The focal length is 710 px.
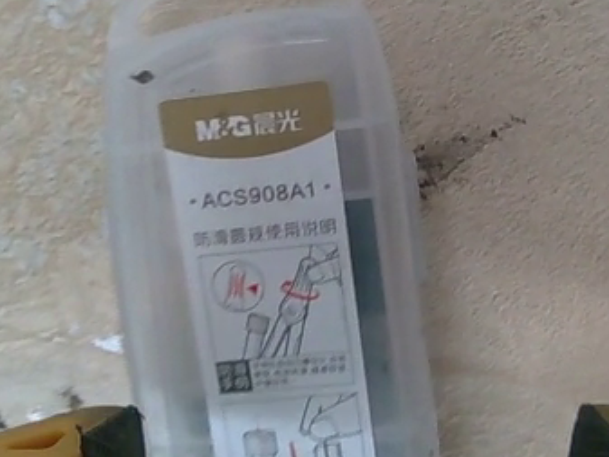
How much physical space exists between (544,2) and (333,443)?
7.2 cm

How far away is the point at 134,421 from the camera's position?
0.311 feet

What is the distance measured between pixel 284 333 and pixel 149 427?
3.5 cm

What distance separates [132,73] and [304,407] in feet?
0.193

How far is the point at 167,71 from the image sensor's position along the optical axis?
11.0 cm

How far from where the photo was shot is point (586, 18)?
0.101 m

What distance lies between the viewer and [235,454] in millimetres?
106

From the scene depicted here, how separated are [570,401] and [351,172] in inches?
2.10

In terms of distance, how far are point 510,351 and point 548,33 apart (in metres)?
0.051

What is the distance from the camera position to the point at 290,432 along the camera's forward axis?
103 mm

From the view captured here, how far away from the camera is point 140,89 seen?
0.369ft

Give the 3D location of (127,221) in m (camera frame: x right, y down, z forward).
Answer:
(-0.029, -0.001, 0.120)

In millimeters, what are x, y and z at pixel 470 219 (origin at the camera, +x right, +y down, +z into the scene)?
(26, -1, 110)

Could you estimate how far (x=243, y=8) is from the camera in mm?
110

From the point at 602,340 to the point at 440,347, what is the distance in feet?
0.085

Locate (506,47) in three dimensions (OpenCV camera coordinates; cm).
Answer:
(3.1, -2.8, 10.4)

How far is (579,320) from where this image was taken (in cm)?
11.1

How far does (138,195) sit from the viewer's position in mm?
115
